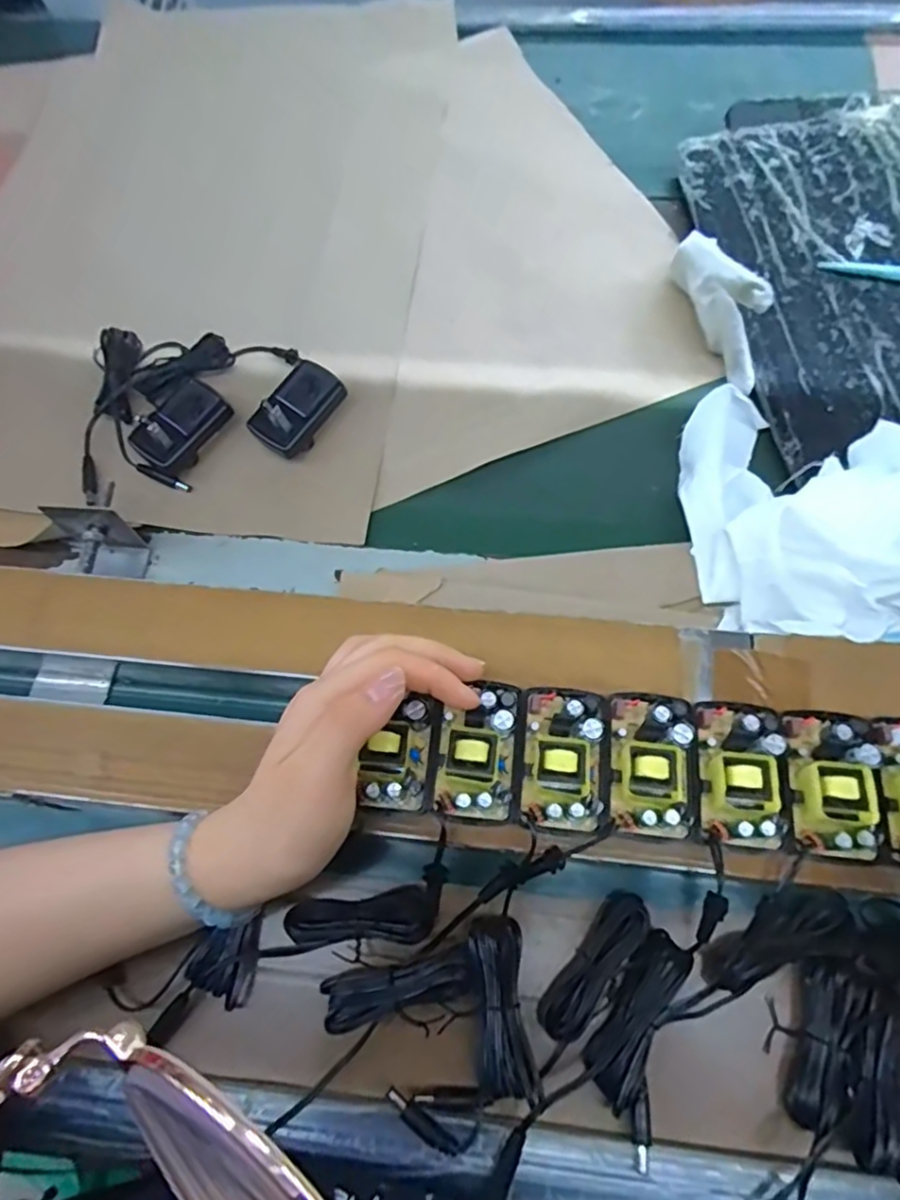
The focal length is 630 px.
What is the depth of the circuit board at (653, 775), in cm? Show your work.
Edges: (652, 694), (652, 836)
True span ≈ 6.9 cm
Span in the image = 836 − 694 = 142 px
Distance = focal length × true span / span in the image = 630 × 6.9 / 142 = 30.6 cm
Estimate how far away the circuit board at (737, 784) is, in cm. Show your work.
Edges: (739, 705), (744, 847)
True span ≈ 6.7 cm
Span in the image = √((744 − 739)² + (847 − 705)²) = 142 px
Distance = focal length × true span / span in the image = 630 × 6.7 / 142 = 29.7 cm
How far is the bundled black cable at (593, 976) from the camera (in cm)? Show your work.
Edges: (639, 896), (549, 1037)
True span ≈ 8.4 cm
Span in the image = √((639 − 549)² + (1037 − 896)²) = 167 px
Distance = focal length × true span / span in the image = 630 × 8.4 / 167 = 31.7 cm
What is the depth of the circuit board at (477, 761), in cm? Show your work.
Edges: (483, 682), (473, 821)
True span ≈ 6.9 cm
Span in the image = √((483 − 473)² + (821 − 682)²) = 139 px
Distance = focal length × true span / span in the image = 630 × 6.9 / 139 = 31.3 cm
